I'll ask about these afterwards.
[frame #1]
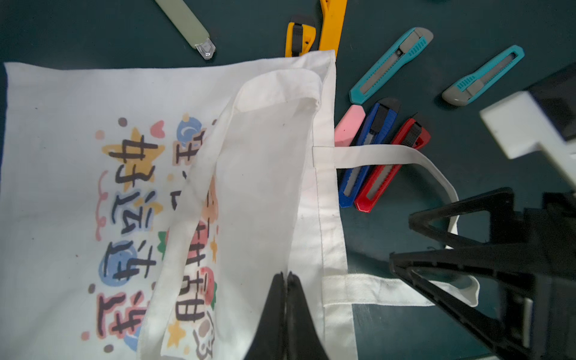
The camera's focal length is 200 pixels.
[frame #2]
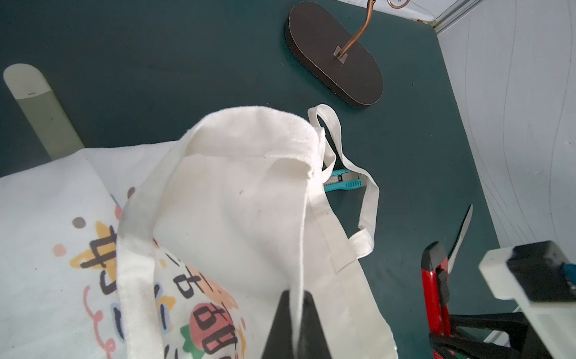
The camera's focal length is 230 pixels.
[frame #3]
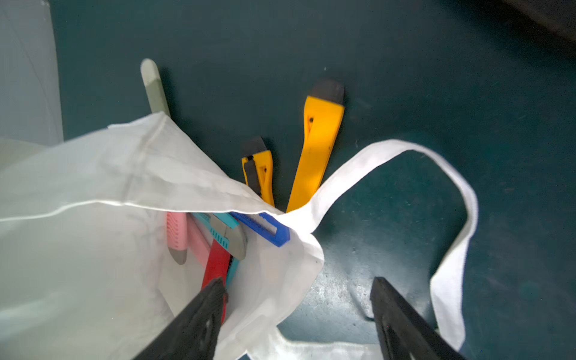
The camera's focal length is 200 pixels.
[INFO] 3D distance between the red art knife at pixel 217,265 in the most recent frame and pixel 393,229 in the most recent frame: 19.9 centimetres
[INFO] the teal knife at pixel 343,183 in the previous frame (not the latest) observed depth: 35.4 centimetres
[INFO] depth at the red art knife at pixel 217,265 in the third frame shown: 24.0 centimetres
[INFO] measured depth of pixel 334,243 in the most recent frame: 21.4 centimetres
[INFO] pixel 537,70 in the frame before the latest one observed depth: 47.9 centimetres
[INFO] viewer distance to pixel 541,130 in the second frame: 49.0 centimetres
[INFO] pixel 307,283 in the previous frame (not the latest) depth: 16.8 centimetres
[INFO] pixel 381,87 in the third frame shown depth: 18.7 centimetres
